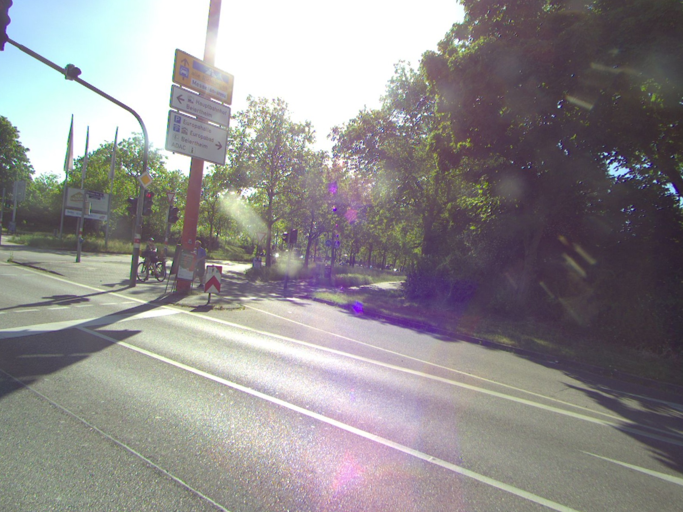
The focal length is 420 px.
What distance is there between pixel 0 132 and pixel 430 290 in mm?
62961

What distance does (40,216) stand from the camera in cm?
6032

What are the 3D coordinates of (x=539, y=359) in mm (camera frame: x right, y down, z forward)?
(4784, 2424, 10168)

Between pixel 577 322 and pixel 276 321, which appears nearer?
pixel 276 321

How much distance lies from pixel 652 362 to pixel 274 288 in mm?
16231

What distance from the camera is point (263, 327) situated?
369 inches

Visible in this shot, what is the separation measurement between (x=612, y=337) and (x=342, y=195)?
73.6 ft

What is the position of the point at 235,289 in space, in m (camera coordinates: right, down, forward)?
(-4.58, 1.41, 18.12)

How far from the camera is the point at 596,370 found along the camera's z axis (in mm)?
9288

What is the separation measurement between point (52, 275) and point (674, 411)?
672 inches

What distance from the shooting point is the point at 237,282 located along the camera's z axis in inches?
883

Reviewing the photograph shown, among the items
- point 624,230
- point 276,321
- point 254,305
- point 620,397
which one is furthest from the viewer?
point 624,230

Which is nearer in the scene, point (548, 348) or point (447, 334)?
point (548, 348)

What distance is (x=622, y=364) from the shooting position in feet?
31.7

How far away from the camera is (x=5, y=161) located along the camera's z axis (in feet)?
175

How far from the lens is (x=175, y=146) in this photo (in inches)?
496

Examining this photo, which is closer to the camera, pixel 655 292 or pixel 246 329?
pixel 246 329

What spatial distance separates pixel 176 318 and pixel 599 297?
12.0 meters

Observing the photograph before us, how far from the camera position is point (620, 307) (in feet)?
39.5

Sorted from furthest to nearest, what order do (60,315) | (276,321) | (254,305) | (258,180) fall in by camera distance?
(258,180) → (254,305) → (276,321) → (60,315)

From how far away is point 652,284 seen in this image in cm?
1297

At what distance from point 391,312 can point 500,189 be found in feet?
16.9

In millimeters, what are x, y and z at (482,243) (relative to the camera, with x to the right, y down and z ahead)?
(6074, -512, 18208)
